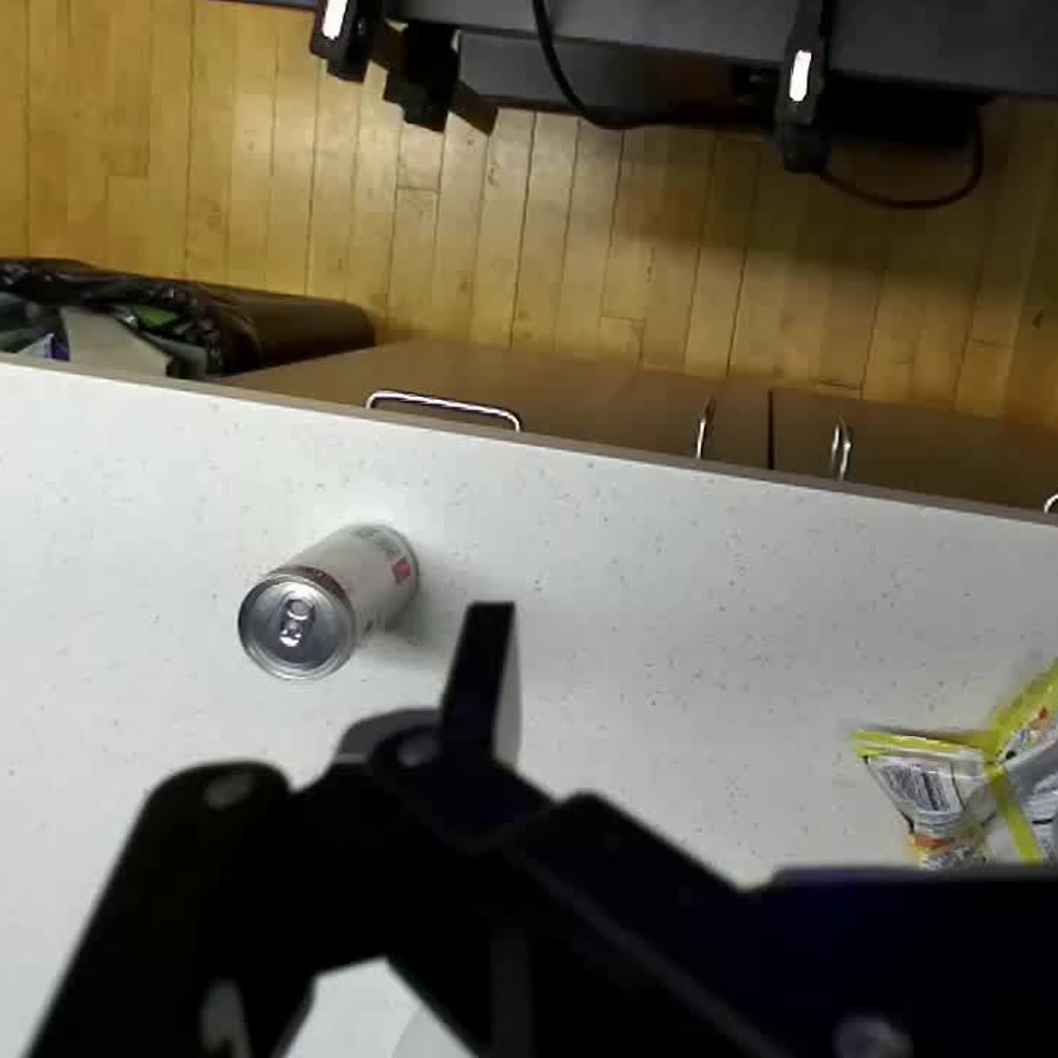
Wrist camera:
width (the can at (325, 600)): 53 millimetres
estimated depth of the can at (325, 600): 501 millimetres
